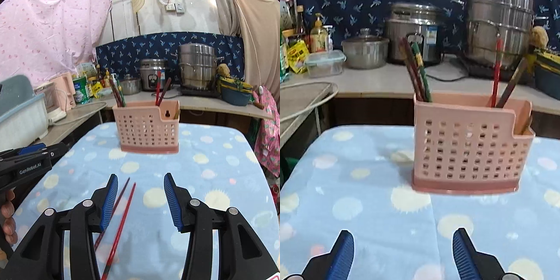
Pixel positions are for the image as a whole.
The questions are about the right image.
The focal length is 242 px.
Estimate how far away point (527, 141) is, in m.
0.328
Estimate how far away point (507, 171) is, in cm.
36.0
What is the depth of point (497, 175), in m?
0.362
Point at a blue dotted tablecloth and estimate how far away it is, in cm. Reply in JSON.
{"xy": [386, 222], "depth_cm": 33.1}
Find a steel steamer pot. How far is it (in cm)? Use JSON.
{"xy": [500, 22], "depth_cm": 68.6}
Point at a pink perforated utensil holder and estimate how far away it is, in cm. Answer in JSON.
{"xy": [470, 152], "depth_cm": 33.6}
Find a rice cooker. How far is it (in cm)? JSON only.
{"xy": [413, 30], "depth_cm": 81.0}
